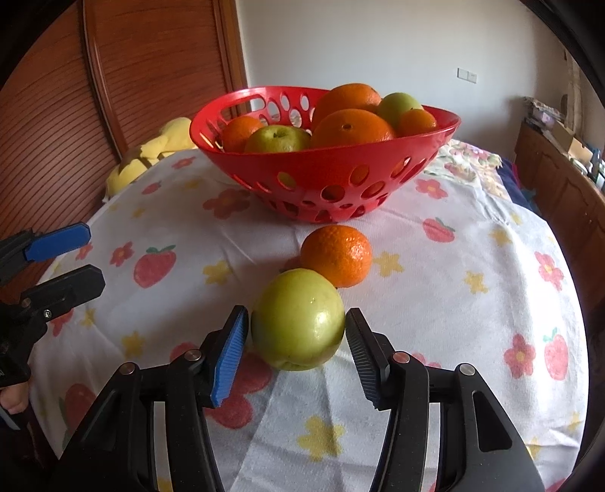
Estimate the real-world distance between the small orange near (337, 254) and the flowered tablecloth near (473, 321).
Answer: 11.4 cm
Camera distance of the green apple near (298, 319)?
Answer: I'd say 9.5 cm.
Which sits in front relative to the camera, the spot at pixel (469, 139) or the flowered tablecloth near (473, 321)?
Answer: The flowered tablecloth near (473, 321) sits closer.
